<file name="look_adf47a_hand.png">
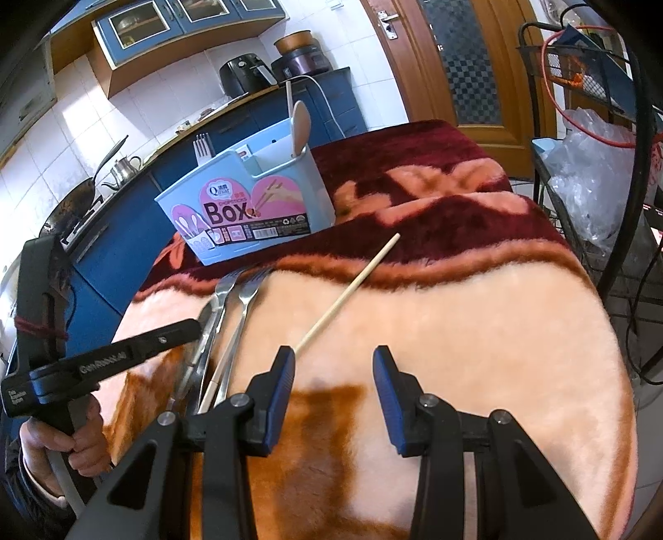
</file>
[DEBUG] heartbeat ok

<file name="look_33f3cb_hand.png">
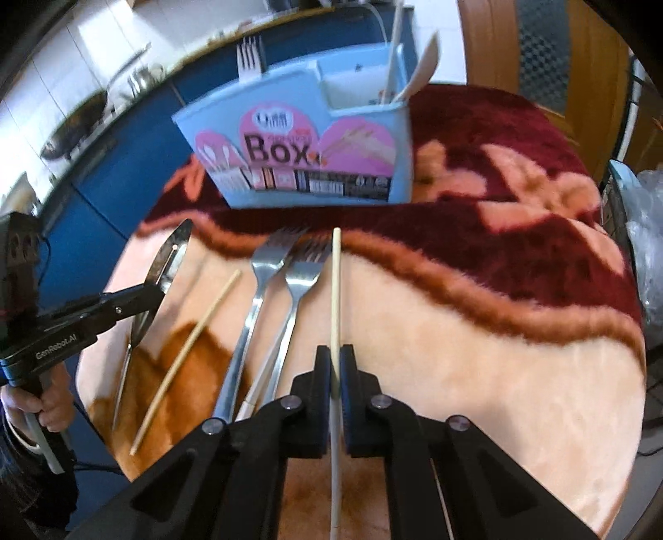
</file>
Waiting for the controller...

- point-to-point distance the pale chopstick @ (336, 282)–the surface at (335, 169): 8 cm
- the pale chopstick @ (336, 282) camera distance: 15 cm
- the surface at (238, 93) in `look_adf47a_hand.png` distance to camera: 93 cm
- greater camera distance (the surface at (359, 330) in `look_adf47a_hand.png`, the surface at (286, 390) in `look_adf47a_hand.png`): The surface at (359, 330) in `look_adf47a_hand.png`
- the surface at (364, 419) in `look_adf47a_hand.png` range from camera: 11 cm
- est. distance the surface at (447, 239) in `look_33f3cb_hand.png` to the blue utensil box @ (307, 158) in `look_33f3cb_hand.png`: 11 cm
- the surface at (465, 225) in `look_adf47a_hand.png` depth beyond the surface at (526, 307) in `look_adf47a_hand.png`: 6 cm
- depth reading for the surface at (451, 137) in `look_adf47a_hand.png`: 30 cm
